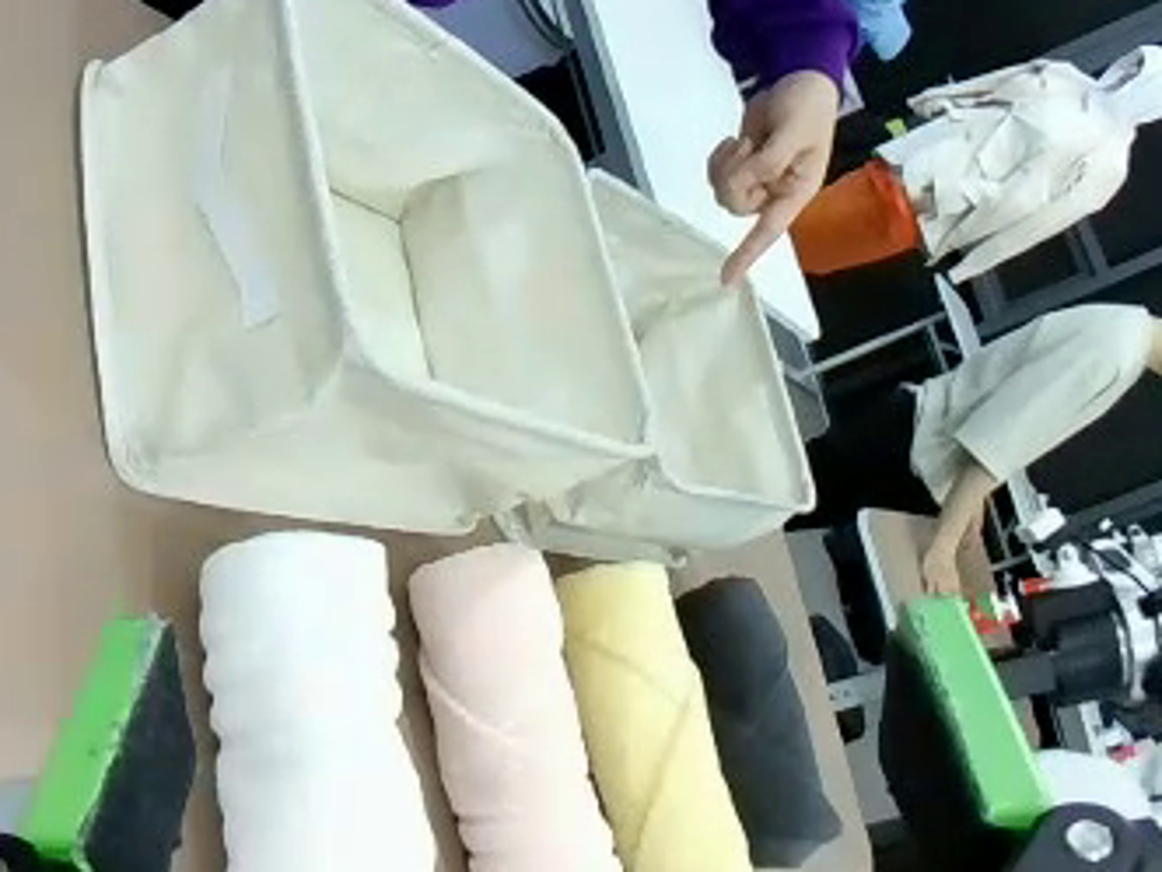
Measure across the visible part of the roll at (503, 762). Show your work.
Physical span ≈ 7.4 cm
Opposite edges: (441, 777), (584, 743)
Span in pixels = √((584 − 441)² + (777 − 743)²) = 147 px
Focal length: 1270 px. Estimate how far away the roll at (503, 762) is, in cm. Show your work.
Depth = focal length × physical span ÷ span in pixels = 1270 × 7.4 ÷ 147 = 63.9 cm
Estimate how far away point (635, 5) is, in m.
1.70
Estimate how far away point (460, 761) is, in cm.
60.0
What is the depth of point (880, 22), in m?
2.17
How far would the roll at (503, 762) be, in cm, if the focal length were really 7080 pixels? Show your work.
Depth = focal length × physical span ÷ span in pixels = 7080 × 7.4 ÷ 147 = 356.4 cm
